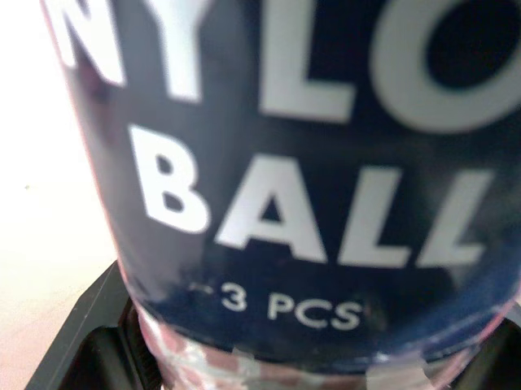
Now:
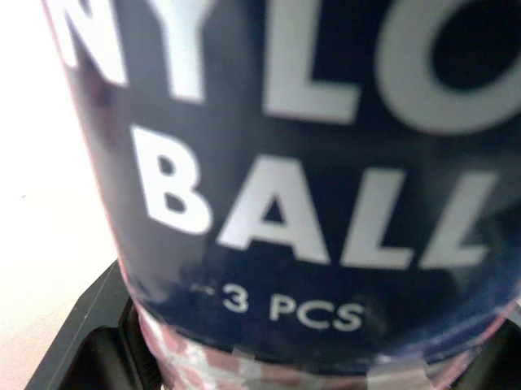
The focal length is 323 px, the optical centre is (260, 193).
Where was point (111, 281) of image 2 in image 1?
on the gripper
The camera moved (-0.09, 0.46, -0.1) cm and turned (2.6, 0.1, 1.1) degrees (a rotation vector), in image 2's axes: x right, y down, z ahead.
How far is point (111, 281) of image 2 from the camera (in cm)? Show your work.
Same point in image 1: it moves with the camera, so can't triangulate
Depth by eye ≈ 6.6 cm
